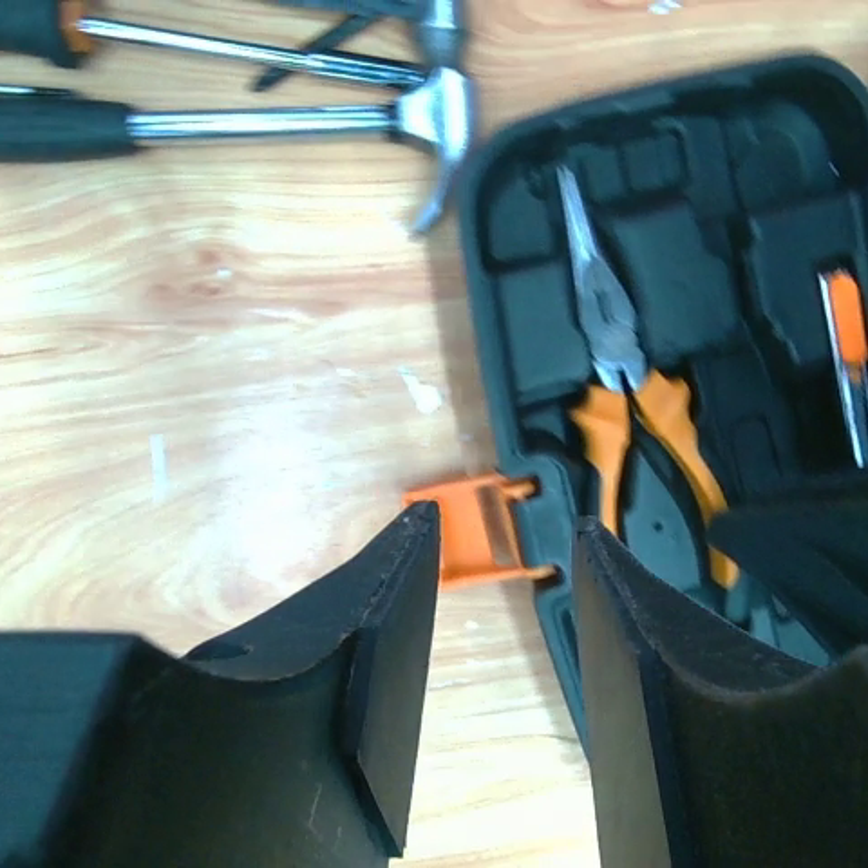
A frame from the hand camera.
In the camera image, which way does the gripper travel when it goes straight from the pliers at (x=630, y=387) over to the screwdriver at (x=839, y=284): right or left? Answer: right
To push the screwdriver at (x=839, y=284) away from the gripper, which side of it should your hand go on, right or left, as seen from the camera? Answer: left
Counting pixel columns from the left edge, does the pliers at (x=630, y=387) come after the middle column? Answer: yes
